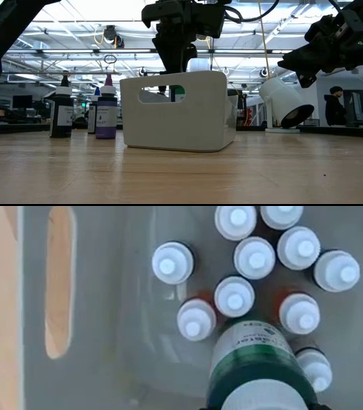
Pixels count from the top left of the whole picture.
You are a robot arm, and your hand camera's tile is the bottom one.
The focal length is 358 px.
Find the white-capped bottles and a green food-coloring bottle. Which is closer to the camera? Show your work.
White-capped bottles: pixel (255, 258), depth: about 14.5 cm
Green food-coloring bottle: pixel (255, 389), depth: about 9.6 cm
Comparison: 9.6 < 14.5
Closer: green food-coloring bottle
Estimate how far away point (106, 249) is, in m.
0.175
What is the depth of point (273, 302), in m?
0.179
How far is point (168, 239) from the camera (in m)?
0.181
